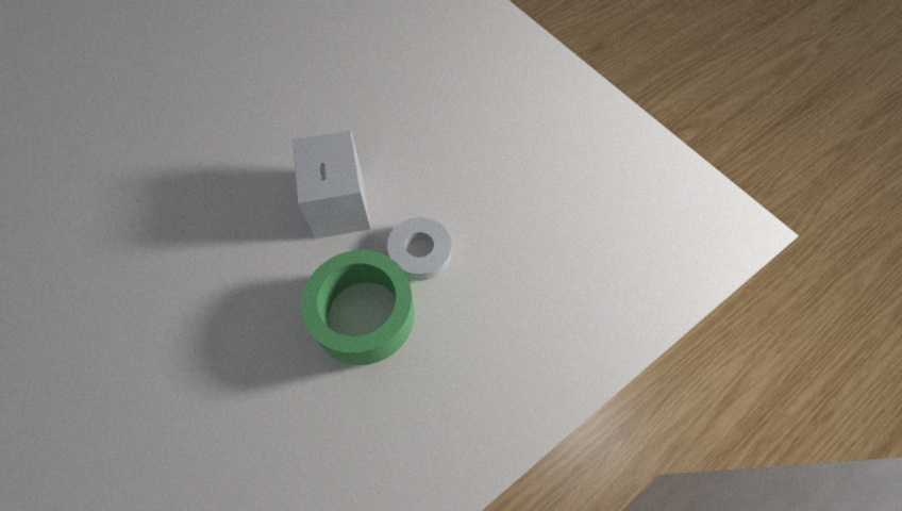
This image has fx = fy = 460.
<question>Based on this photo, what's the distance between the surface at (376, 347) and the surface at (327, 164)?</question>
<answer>0.201 meters.</answer>
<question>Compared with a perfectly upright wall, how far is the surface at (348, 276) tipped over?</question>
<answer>0°.</answer>
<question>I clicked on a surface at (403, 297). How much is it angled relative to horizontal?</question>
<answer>0°.</answer>
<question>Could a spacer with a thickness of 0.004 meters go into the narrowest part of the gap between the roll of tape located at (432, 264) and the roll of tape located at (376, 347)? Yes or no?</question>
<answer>Yes.</answer>
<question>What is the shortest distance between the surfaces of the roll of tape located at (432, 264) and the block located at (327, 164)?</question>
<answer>0.031 meters.</answer>
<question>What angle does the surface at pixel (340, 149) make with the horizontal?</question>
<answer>0°.</answer>
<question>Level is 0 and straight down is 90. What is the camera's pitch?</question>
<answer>63°.</answer>
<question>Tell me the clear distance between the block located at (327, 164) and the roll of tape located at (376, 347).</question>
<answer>0.050 meters.</answer>
